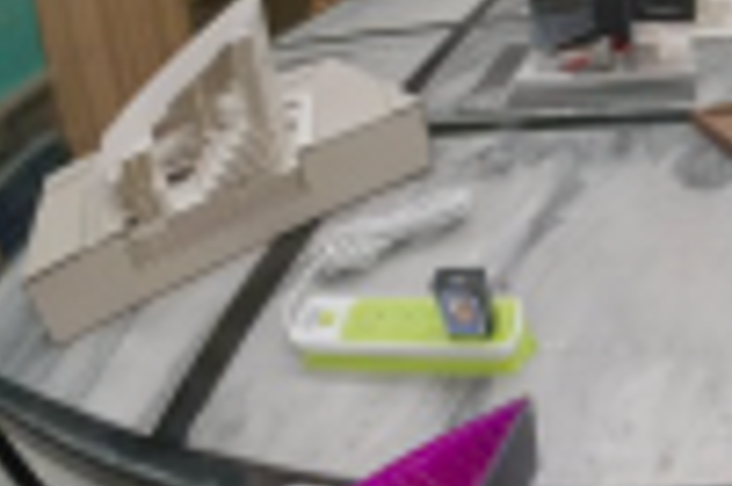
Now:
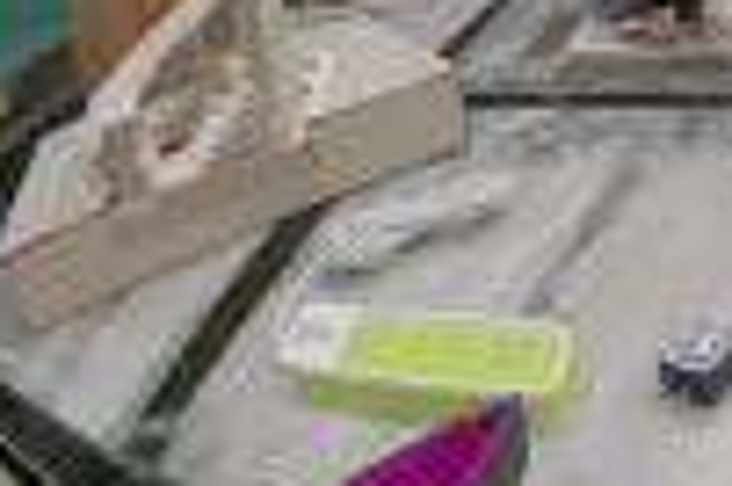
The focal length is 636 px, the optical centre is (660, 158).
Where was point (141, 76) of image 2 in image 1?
[154, 115]
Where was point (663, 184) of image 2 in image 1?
[599, 191]
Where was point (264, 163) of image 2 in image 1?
[261, 188]
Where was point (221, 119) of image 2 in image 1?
[224, 151]
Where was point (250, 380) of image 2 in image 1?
[264, 364]
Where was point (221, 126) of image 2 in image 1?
[224, 157]
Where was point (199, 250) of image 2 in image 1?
[207, 265]
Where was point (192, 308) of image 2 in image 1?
[206, 312]
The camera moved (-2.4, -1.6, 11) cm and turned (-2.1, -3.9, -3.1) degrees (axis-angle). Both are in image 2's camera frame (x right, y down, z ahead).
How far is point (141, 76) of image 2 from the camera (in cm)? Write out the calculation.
Same point in image 1: (154, 115)
Lens distortion: too large to triangulate
Depth by eye: about 42.3 cm
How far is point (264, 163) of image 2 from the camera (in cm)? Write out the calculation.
Same point in image 1: (261, 188)
Lens distortion: too large to triangulate
Depth by eye: about 50.2 cm
